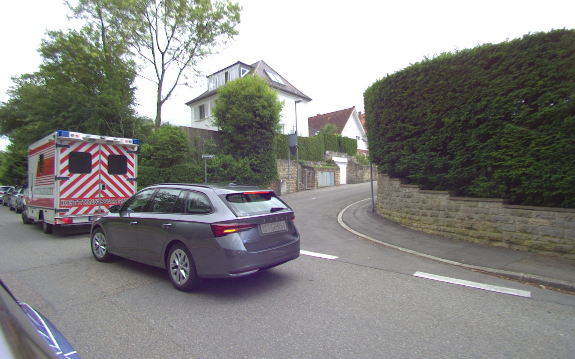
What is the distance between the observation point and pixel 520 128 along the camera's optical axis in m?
5.62

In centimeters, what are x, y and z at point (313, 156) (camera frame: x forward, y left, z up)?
(2618, -265, 191)

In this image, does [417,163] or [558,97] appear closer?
[558,97]

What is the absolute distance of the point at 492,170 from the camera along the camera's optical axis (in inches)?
245

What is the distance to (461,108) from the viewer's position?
22.0 feet

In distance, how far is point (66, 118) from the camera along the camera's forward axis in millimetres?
20562

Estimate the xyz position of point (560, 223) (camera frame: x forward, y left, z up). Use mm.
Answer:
(5273, -4890, -778)

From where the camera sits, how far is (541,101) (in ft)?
19.1

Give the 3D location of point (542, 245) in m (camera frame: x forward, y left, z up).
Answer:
(5.48, -4.77, -1.20)

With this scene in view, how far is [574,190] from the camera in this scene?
202 inches

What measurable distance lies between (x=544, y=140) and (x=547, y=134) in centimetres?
11

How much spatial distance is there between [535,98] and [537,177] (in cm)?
141

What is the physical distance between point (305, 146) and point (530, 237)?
20321 millimetres

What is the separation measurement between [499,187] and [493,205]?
397 millimetres

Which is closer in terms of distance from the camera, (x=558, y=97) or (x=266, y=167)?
(x=558, y=97)

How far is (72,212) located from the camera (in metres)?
8.32

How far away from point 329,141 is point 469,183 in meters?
22.7

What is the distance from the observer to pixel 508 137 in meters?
5.92

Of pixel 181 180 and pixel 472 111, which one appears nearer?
pixel 472 111

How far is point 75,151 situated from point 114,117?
11.8m

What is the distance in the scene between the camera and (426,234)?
25.1ft

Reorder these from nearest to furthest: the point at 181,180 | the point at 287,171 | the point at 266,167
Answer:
the point at 181,180, the point at 266,167, the point at 287,171

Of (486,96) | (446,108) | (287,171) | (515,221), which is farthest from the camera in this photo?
(287,171)
